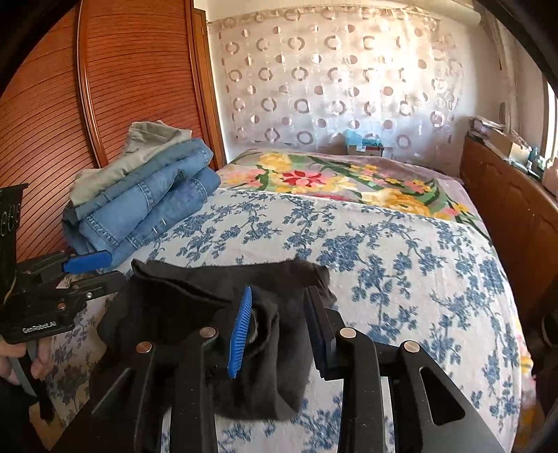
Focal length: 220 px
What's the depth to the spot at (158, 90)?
Somewhere near 74.2 centimeters.
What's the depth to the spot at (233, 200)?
Somewhere near 37.3 centimeters.
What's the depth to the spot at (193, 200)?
Somewhere near 33.8 centimeters.
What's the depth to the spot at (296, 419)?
Somewhere near 11.8 centimeters.
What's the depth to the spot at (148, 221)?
Somewhere near 28.0 centimeters.
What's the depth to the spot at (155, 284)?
Somewhere near 17.2 centimeters.
